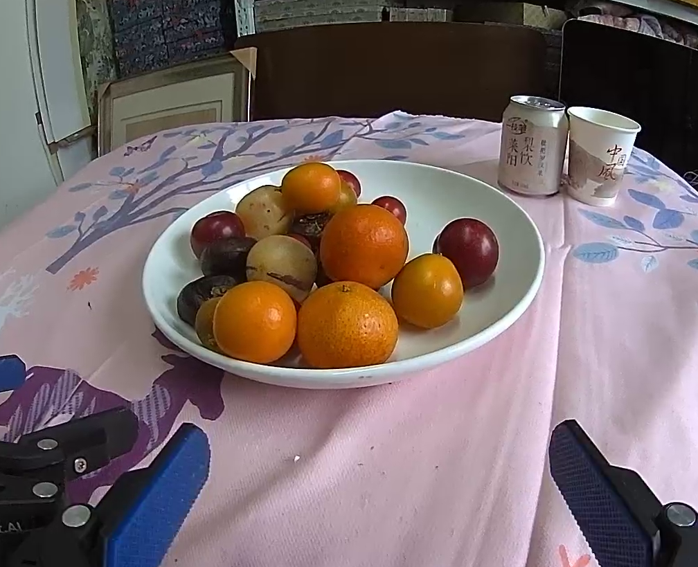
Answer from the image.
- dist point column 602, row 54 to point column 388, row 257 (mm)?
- around 1001mm
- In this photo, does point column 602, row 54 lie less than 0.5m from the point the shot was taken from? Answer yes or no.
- no
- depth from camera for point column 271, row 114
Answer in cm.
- around 121.7cm
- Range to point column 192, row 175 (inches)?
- around 18.7in
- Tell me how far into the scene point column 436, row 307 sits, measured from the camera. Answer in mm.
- around 214mm
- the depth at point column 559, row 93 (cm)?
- around 90.2cm
